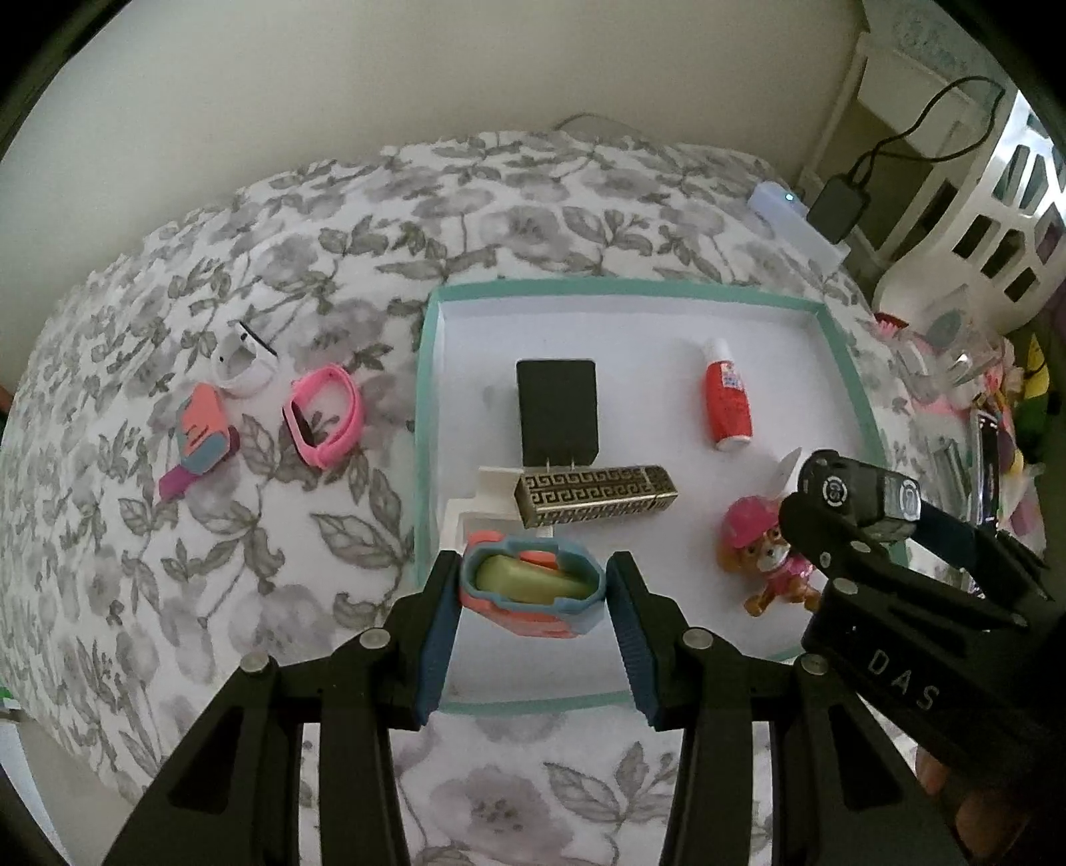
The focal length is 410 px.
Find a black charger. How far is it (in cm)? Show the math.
Location: (557, 410)
Endpoints: (520, 414), (597, 411)
Size in pixels = √((597 − 520)² + (414 − 411)²) = 77 px
Actual size ≈ 3.8 cm
Distance = focal length × actual size ÷ size in pixels = 410 × 3.8 ÷ 77 = 20.2 cm
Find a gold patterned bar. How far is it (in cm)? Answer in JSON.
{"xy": [597, 503], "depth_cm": 17.8}
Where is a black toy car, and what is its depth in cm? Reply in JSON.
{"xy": [860, 497], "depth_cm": 11.5}
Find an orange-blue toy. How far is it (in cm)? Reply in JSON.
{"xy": [200, 427], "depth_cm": 19.2}
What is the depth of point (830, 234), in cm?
26.8
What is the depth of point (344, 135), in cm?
34.2
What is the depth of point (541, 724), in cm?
17.4
